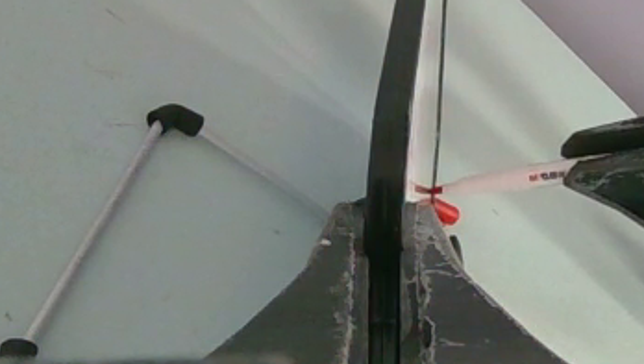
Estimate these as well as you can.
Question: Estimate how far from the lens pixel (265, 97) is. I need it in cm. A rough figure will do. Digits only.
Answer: 42

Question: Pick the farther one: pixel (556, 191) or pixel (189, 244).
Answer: pixel (556, 191)

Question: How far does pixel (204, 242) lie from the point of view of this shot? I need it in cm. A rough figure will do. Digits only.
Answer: 34

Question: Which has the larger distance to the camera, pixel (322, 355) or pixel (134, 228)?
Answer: pixel (134, 228)

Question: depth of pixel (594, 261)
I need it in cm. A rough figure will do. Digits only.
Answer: 55

